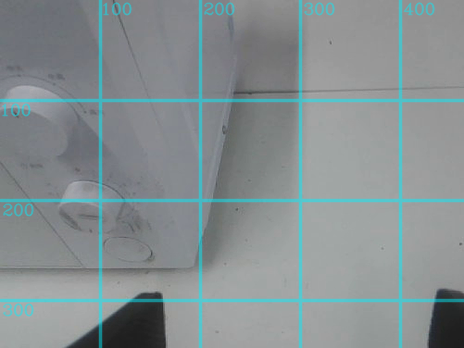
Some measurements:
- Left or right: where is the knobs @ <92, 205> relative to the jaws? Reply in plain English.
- Left for the knobs @ <92, 205>.
